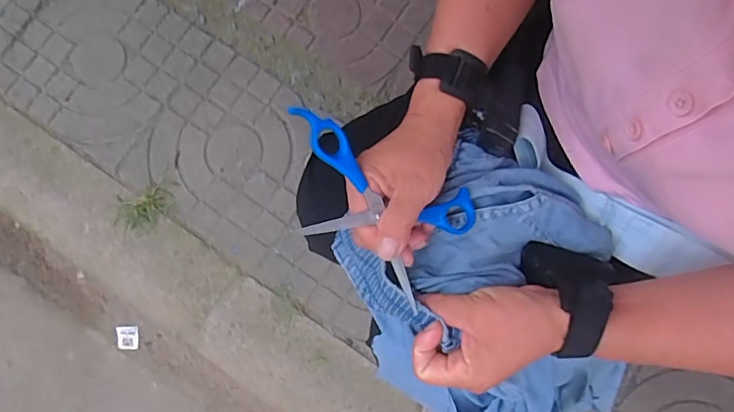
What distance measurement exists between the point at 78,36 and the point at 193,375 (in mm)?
635

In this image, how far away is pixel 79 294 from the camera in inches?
36.79

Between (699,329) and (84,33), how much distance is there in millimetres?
1011

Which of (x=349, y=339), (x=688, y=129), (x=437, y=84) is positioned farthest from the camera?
(x=349, y=339)

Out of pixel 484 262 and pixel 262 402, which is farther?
pixel 262 402

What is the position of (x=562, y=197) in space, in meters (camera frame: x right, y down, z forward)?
(0.165, -0.007, 0.433)

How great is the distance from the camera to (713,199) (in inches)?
11.32

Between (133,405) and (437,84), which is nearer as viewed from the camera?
(437,84)

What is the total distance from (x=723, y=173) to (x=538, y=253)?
0.17m

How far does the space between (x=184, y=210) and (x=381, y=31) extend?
1.507 ft

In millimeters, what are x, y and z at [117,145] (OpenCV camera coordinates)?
(-436, -106, 913)

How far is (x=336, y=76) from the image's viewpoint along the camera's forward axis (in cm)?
90.5

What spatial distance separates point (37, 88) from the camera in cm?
92.1

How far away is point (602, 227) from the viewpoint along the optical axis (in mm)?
431

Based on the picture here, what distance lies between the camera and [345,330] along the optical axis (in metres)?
0.86

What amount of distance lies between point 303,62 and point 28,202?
53.4cm

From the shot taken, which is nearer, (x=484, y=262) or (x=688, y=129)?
(x=688, y=129)

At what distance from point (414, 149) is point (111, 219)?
0.71 m

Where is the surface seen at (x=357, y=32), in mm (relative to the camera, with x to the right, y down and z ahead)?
(-17, -306, 913)

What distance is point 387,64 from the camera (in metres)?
0.90

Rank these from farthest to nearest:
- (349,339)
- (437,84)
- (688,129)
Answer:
(349,339) > (437,84) > (688,129)

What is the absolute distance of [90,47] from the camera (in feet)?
3.04

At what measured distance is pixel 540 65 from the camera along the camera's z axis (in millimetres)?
490
